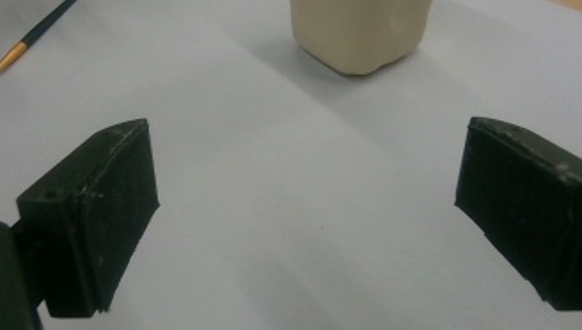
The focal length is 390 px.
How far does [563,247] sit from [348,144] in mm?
164

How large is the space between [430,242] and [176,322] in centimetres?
12.2

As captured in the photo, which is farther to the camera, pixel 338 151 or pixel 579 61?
pixel 579 61

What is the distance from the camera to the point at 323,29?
0.261m

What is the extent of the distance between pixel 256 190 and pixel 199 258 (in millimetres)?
48

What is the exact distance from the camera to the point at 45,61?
1.017 feet

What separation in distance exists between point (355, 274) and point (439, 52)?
0.646 feet

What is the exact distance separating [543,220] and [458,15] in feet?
1.000

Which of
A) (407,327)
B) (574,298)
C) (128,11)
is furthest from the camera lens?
(128,11)

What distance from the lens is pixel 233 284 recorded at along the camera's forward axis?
0.179 meters

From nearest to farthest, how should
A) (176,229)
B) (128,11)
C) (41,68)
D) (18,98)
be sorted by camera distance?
(176,229) → (18,98) → (41,68) → (128,11)

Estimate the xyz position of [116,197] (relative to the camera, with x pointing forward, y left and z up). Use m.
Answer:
(0.079, 0.036, -0.007)

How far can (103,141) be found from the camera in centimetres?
8.5

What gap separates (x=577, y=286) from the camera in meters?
0.076

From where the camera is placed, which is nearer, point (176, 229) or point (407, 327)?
point (407, 327)

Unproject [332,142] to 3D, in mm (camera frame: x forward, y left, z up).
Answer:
(235, -25, 14)

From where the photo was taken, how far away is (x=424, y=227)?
194mm

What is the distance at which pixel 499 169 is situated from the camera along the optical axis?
87mm

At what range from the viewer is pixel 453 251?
0.606ft

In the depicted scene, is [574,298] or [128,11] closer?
[574,298]

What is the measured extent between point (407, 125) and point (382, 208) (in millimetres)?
67

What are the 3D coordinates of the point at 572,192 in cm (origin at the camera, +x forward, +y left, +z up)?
(7.1, -5.1, -0.5)

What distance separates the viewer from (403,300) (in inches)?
6.70
